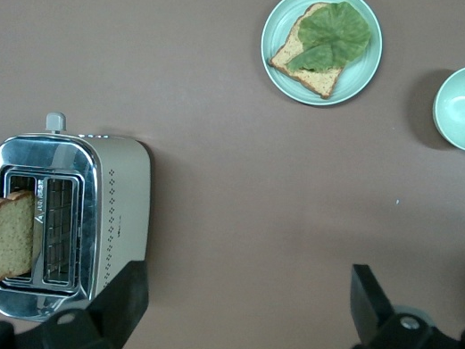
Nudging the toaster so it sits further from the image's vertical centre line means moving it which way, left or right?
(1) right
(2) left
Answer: (2) left
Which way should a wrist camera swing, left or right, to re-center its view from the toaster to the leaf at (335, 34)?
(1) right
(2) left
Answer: (1) right
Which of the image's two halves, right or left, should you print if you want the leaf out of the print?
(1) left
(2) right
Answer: (1) left
